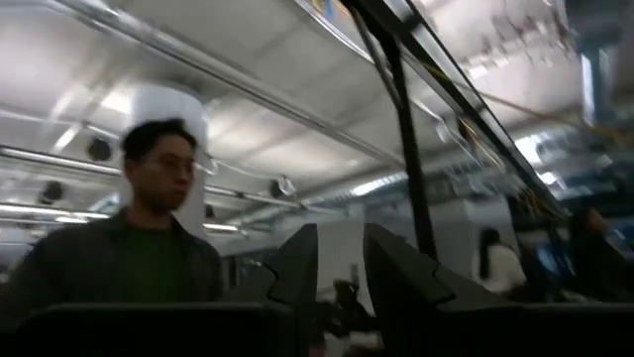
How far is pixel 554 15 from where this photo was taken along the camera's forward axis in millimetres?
2672

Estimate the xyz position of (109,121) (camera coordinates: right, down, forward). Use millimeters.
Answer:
(-2253, -658, 3503)

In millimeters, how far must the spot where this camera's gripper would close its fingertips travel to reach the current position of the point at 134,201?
788

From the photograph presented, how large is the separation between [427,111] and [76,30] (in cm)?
362.2

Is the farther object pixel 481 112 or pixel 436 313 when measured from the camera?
pixel 481 112

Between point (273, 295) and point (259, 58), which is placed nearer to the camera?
point (273, 295)

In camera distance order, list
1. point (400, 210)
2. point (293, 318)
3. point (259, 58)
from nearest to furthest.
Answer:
point (293, 318) < point (259, 58) < point (400, 210)

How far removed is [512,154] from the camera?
134.48 inches

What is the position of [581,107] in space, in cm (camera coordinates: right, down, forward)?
(342.4, -94.9, 409.2)

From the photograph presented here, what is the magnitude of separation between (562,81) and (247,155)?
3986mm

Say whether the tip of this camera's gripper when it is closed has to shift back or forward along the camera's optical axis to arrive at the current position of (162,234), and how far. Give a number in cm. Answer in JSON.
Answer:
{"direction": "forward", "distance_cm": 66.7}

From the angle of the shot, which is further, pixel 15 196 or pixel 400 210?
pixel 400 210

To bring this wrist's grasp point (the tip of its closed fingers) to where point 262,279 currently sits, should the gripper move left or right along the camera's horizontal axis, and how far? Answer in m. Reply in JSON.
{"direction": "left", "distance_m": 0.022}

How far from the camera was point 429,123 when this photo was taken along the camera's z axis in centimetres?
440.1

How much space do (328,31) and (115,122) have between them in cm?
253.0

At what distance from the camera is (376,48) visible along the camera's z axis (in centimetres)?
94.6

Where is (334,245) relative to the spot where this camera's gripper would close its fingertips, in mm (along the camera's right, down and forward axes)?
(337, 1117, 5615)

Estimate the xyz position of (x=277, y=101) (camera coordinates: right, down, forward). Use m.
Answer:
(-0.392, -0.847, 3.421)

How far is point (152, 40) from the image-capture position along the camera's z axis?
2.431 meters

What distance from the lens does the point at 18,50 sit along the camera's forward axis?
2.478 metres

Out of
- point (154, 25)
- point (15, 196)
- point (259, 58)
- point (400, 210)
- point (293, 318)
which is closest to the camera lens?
point (293, 318)

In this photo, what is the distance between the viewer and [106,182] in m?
4.452

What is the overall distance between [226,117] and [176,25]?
4.402ft

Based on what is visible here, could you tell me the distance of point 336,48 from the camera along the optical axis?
295.9 centimetres

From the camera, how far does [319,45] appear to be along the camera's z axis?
289.8 centimetres

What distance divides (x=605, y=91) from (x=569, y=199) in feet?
7.993

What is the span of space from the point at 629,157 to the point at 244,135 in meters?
5.894
